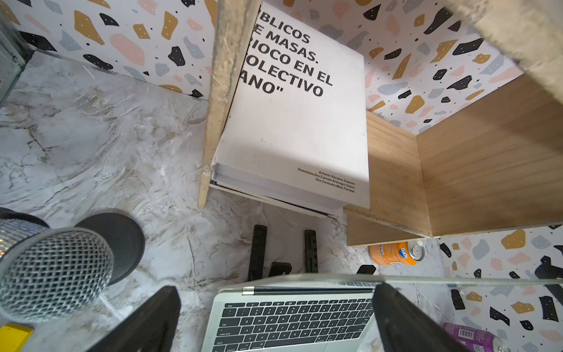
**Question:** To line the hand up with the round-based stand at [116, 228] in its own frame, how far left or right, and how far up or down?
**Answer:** left by 277 millimetres, down by 128 millimetres

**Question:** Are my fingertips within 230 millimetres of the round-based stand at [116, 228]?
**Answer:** no

